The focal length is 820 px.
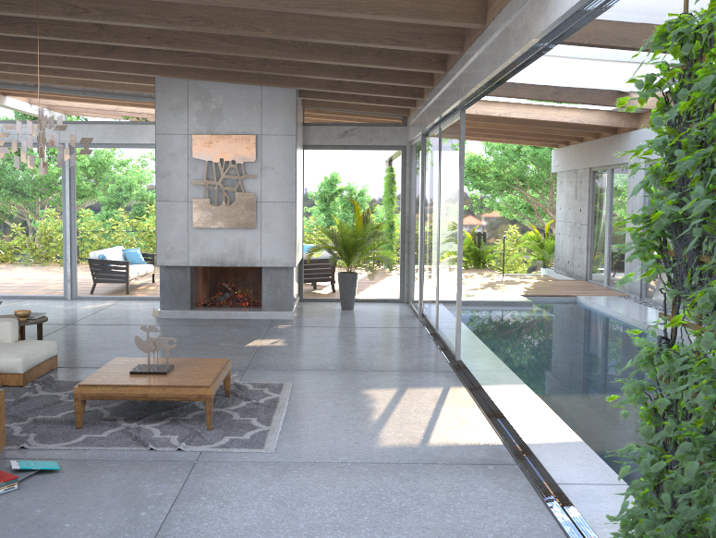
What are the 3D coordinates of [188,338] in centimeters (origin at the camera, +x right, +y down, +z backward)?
(-213, 87, -1022)

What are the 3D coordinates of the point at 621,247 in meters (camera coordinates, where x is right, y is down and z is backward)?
(0.91, -0.08, -2.87)

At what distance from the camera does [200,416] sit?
655cm

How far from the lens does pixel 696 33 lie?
2675 millimetres

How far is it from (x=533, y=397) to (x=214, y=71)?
6.37 meters

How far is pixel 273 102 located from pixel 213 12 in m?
4.16

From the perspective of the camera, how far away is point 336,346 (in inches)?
388

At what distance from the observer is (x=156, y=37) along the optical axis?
343 inches

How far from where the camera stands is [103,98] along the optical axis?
13.8m

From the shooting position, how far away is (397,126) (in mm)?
13884

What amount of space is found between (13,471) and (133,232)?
9.23 meters

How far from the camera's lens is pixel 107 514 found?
452 centimetres

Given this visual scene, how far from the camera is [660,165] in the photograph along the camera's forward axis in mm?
2724

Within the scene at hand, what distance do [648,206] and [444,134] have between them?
7443 mm

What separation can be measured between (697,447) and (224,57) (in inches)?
333

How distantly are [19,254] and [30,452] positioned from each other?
923 cm

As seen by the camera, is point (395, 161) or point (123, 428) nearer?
point (123, 428)

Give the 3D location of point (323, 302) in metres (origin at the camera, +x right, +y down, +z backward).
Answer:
(-0.59, 0.58, -13.99)

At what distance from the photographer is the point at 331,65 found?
32.6 ft

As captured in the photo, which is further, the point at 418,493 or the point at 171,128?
the point at 171,128

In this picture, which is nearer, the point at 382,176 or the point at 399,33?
the point at 399,33

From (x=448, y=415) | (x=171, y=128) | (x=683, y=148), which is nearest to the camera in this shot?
(x=683, y=148)

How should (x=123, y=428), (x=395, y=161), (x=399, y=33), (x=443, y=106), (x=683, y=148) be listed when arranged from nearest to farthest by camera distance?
(x=683, y=148)
(x=123, y=428)
(x=399, y=33)
(x=443, y=106)
(x=395, y=161)
